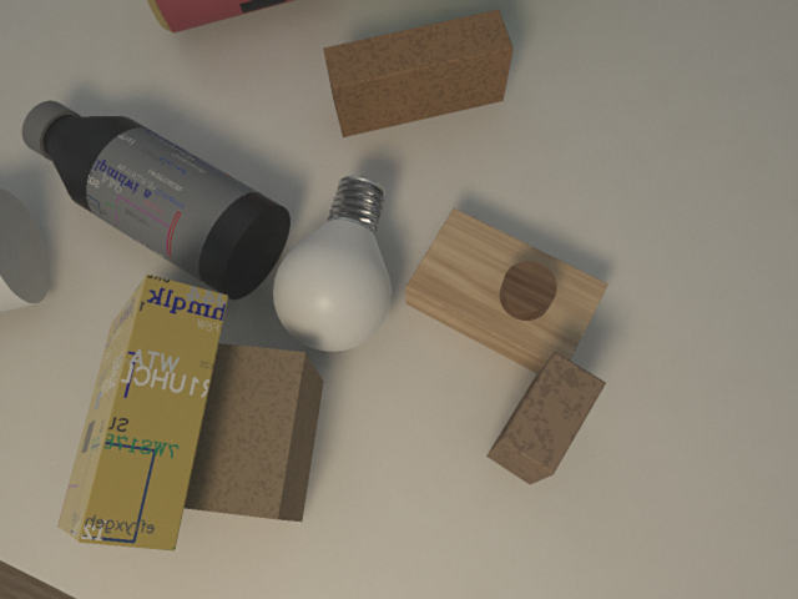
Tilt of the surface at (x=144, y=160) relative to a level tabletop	10 degrees
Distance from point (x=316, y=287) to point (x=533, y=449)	11.7 centimeters
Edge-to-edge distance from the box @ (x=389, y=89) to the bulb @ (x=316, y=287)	4.6 centimeters
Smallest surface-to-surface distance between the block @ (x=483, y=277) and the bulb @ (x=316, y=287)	0.7 centimeters
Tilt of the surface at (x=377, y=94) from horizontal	90 degrees
